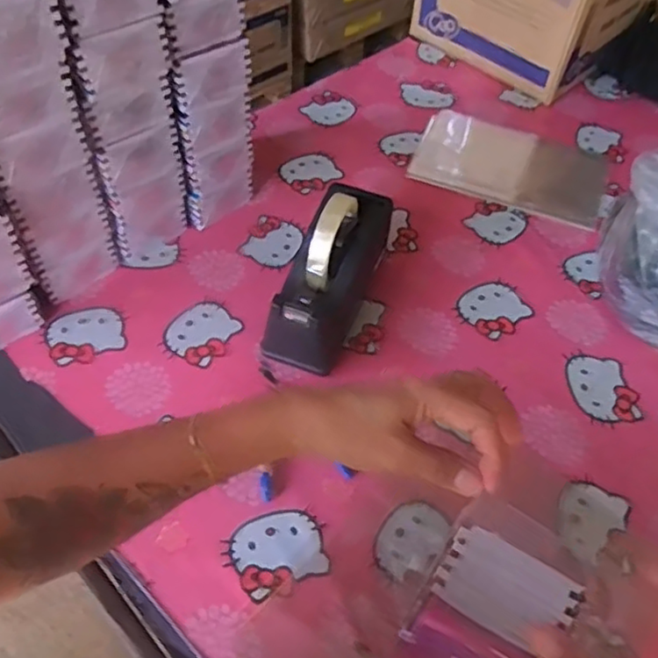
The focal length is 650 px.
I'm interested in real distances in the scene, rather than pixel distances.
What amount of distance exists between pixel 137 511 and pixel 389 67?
2.927 feet

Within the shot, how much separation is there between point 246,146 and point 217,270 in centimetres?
15.4

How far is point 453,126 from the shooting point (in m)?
1.205

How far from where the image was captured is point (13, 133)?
0.550 meters

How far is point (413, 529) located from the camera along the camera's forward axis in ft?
1.934

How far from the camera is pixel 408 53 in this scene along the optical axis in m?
1.115

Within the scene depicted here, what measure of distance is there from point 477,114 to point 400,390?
77.8cm

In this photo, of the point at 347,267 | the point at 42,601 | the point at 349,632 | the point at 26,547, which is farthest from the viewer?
the point at 42,601

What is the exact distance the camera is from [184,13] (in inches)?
23.87

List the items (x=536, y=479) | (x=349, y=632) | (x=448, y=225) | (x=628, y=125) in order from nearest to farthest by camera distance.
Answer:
1. (x=349, y=632)
2. (x=536, y=479)
3. (x=448, y=225)
4. (x=628, y=125)

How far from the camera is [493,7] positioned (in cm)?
100.0

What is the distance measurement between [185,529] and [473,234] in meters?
0.511

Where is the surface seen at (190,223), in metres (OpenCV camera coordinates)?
(-0.173, -0.132, 0.809)

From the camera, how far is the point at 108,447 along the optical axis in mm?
386

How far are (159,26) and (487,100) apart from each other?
616 mm

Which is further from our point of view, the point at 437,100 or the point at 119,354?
the point at 437,100

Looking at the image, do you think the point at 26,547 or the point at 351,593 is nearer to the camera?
the point at 26,547

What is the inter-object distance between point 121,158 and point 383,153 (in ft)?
1.346

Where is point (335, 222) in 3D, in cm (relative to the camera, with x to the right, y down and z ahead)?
(0.7, -10.7, 65.1)

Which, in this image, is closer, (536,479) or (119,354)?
(536,479)

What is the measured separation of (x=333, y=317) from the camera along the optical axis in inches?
27.24

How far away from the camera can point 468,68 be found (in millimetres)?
1091

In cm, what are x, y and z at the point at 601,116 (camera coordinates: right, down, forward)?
(43.1, -33.7, 102.1)
